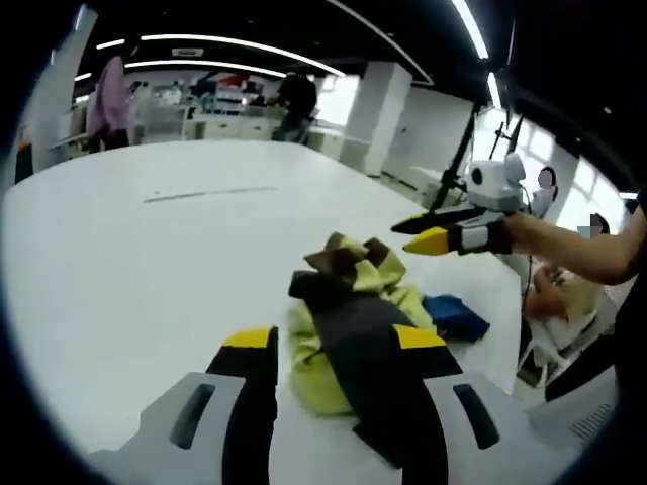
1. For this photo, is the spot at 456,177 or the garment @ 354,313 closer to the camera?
Looks like the garment @ 354,313.
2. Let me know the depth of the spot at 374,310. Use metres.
The spot at 374,310 sits about 0.161 metres away.
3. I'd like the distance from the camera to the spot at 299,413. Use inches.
4.6 inches, roughly.
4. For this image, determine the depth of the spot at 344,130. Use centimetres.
About 435.0 centimetres from the camera.
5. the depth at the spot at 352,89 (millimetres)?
Roughly 4095 millimetres from the viewpoint.
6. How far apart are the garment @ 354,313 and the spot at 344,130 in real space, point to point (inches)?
Around 191.4 inches, point to point.
